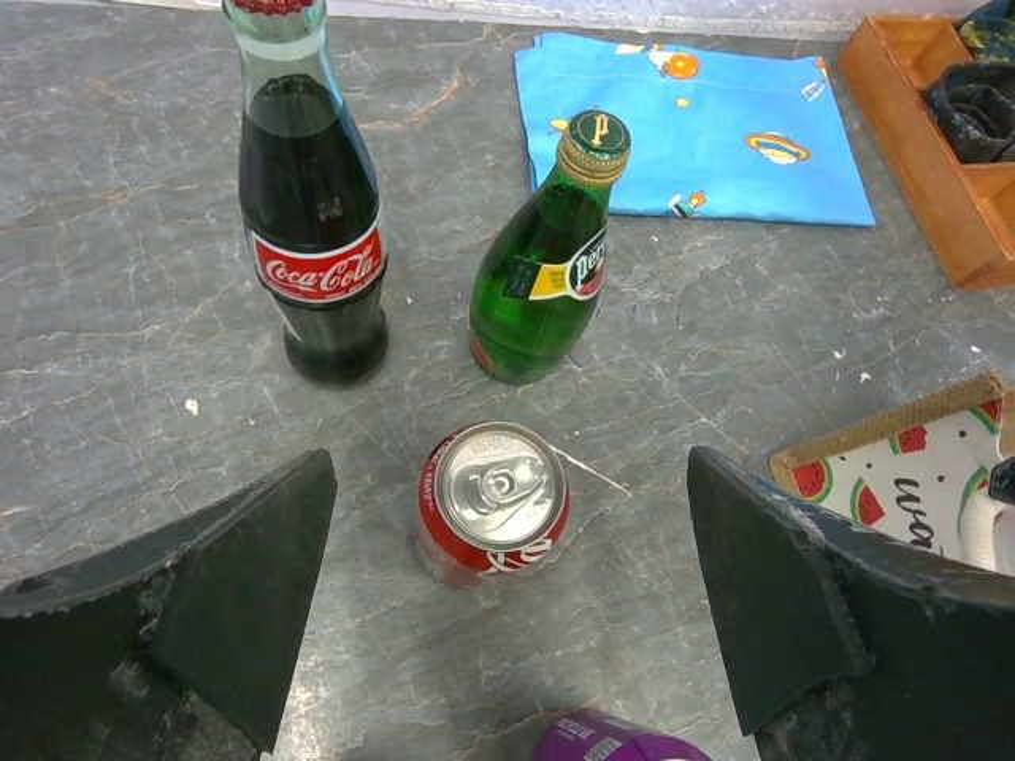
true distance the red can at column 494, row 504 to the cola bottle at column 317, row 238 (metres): 0.125
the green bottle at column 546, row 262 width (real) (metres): 0.051
